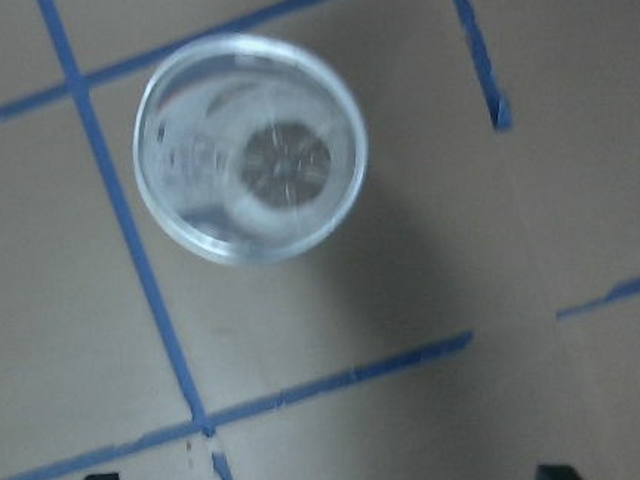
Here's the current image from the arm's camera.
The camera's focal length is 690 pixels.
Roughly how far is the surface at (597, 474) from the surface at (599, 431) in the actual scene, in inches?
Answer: 1.1
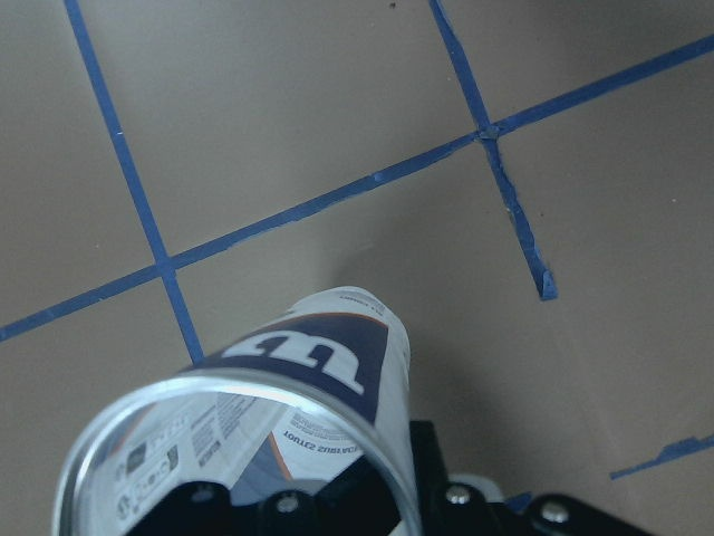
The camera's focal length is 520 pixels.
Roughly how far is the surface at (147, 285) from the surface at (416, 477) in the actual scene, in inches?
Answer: 11.9
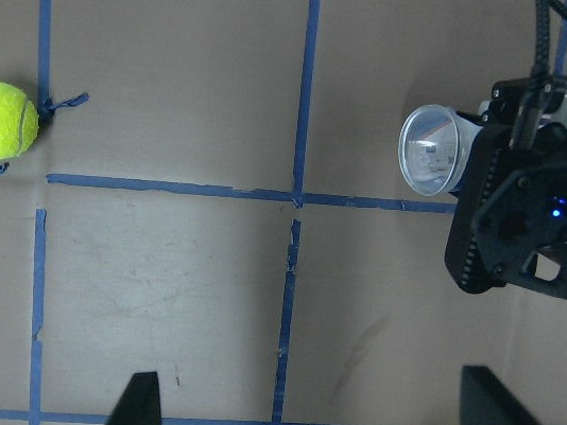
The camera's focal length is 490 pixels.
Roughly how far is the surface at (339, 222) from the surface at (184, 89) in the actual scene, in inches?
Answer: 7.7
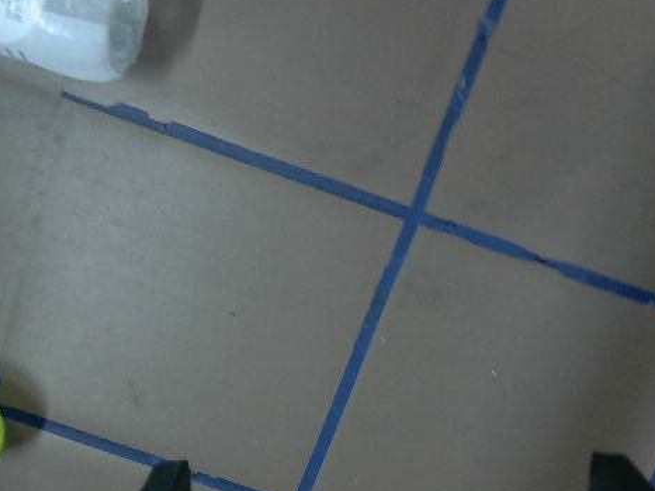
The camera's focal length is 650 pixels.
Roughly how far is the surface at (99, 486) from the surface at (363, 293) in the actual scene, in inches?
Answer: 9.8
